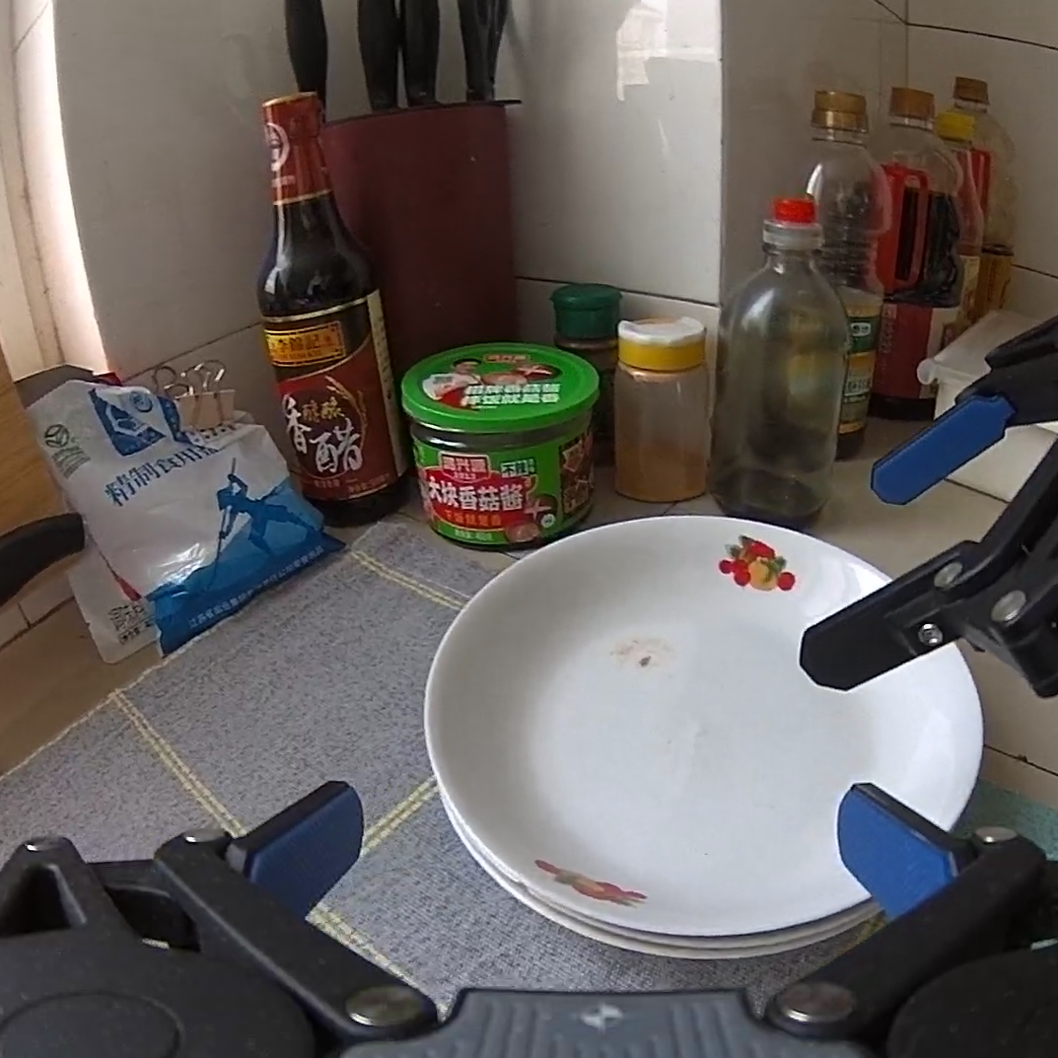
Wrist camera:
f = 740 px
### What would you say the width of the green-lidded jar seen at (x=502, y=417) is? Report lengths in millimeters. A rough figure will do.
About 92 mm.

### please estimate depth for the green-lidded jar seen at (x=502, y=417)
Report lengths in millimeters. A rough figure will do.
It's about 331 mm away.

